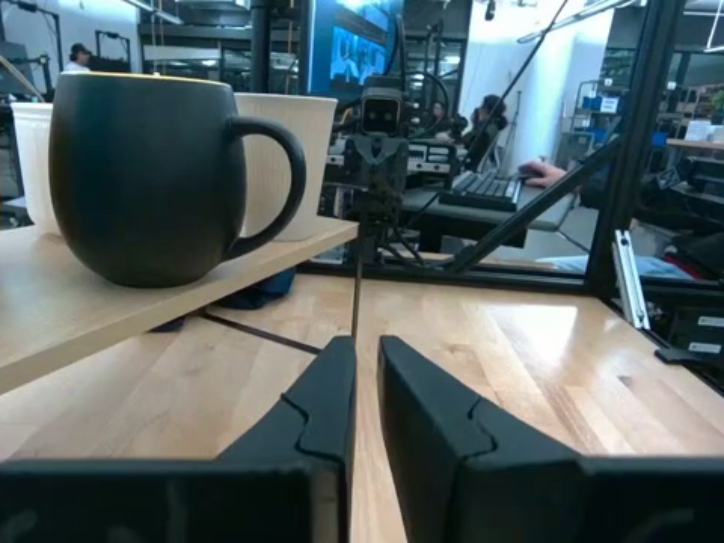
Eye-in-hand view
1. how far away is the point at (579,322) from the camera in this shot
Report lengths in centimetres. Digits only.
68.3
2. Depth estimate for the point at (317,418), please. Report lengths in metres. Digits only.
0.068
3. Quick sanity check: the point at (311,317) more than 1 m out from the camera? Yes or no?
no
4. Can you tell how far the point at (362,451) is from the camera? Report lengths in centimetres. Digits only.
37.7
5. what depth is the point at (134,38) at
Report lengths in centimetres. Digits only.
429.0
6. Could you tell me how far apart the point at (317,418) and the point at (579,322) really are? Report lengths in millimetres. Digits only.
686
